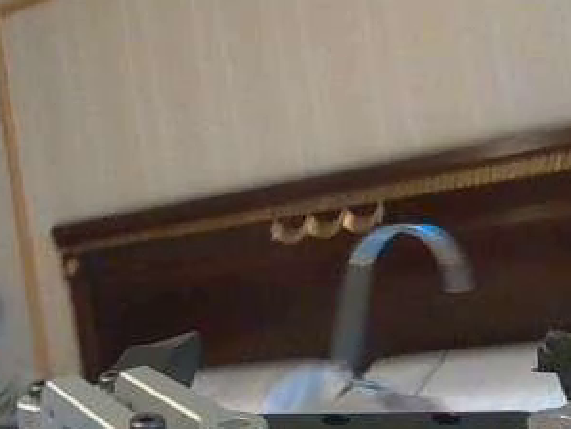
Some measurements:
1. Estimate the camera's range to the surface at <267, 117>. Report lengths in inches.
about 87.0 in
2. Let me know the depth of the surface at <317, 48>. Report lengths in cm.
about 212.3 cm
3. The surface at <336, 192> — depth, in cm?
about 207.4 cm
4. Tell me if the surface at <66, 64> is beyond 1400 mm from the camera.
yep
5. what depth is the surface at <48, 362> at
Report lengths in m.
about 2.674 m
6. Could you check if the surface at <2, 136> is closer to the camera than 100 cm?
nope
